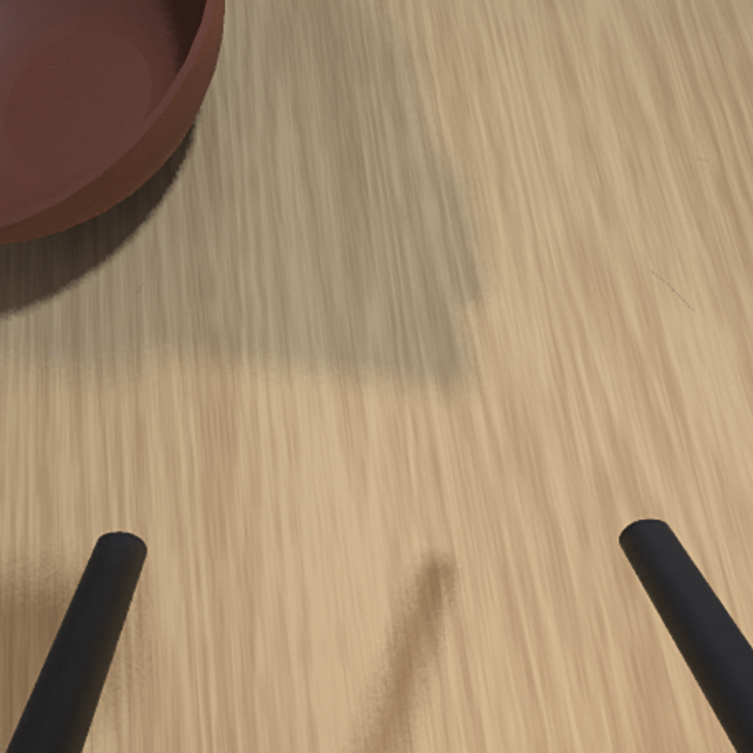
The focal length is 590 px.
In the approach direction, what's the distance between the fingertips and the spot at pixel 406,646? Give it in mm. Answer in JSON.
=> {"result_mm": 31}
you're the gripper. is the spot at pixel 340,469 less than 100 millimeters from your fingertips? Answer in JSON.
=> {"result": true}
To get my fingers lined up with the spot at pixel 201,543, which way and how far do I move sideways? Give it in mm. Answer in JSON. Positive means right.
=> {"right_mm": -56}
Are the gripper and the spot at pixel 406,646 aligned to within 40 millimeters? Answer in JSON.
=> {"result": false}
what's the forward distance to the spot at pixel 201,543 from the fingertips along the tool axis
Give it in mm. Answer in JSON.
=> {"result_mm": 63}
